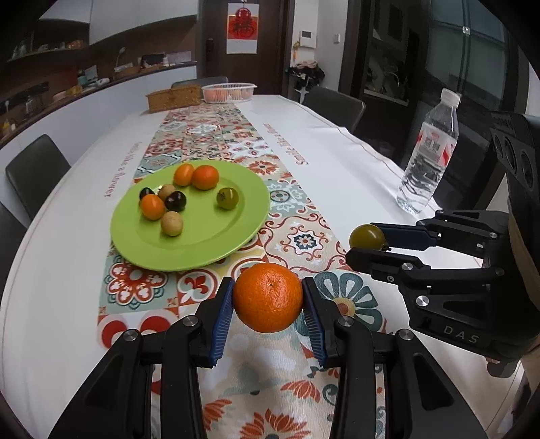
The distance from the camera to the green plate at pixel [203, 250] is 20.5 centimetres.
The point at [154, 234] is at a depth of 22.8 centimetres.
Looking at the woven box at pixel [174, 98] and the green tomato at pixel [367, 236], the camera sits closer to the green tomato.
The additional distance from the camera to the point at [294, 181], beyond the point at [275, 382], is 20.1 centimetres.
Between the point at [219, 305] and the point at [300, 118], the one that comes first in depth is the point at [219, 305].
The Euclidean distance from the green tomato at pixel [367, 236] to the woven box at pixel [174, 98] measures 98.1 centimetres.
The actual distance between the green plate at pixel [203, 250] and the point at [275, 382] is close to 14.4 centimetres.
